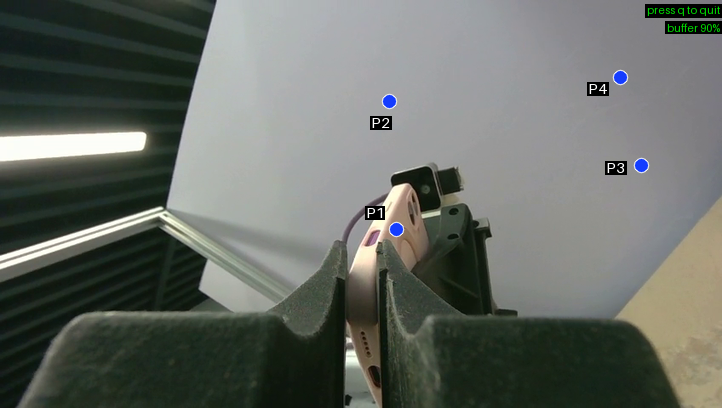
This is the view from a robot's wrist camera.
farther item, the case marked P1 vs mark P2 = Mark P2
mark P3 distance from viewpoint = 547 millimeters
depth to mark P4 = 530 millimeters
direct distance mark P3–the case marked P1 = 527 millimeters
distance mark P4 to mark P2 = 351 millimeters
